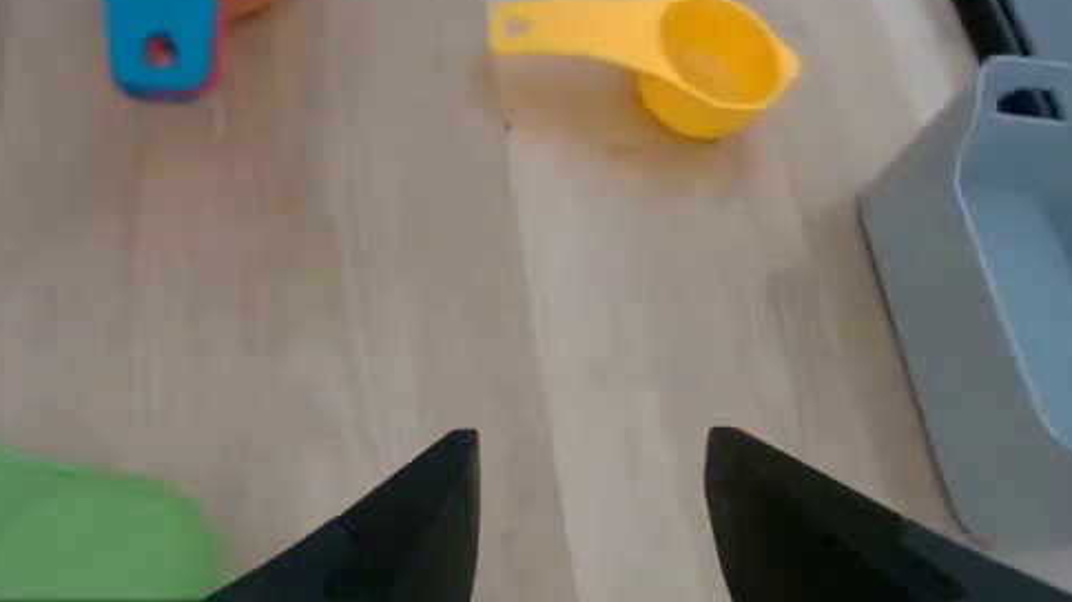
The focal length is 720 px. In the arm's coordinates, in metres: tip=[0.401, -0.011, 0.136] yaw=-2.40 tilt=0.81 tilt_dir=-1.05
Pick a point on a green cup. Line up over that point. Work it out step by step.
Green cup: at (98, 543)
Going straight down, the gripper lands at: (454, 561)
Offset right in the picture ~ -0.098 m
Offset up in the picture ~ -0.003 m
Picture right, in the arm's axes = (cos(yaw), sin(yaw)) = (cos(-2.40), sin(-2.40)) = (-0.737, -0.675)
Picture up, in the arm's axes = (-sin(yaw), cos(yaw)) = (0.675, -0.737)
Move = offset right * picture right + offset up * picture up = -0.098 * (-0.737, -0.675) + (-0.003) * (0.675, -0.737) = (0.070, 0.068) m
New position = tip + move = (0.401, -0.011) + (0.070, 0.068) = (0.471, 0.057) m
Distance to move = sqrt(0.070**2 + 0.068**2) = 0.098 m
Lined up already (within 0.02 m)? 0.098 >= 0.02, so no
